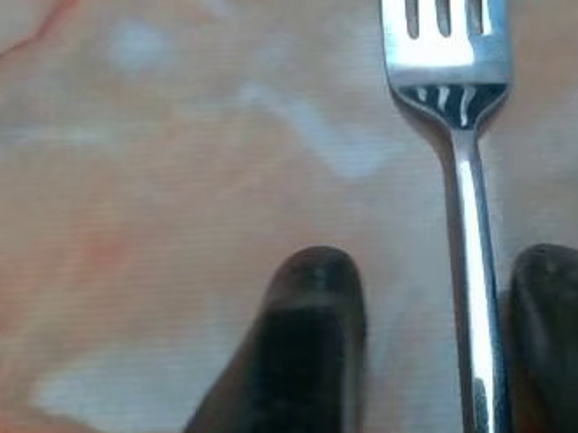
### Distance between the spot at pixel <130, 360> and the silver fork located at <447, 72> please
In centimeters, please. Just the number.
7.2

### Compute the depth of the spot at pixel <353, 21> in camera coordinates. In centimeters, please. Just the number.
13.4

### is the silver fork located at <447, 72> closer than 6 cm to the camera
Nope

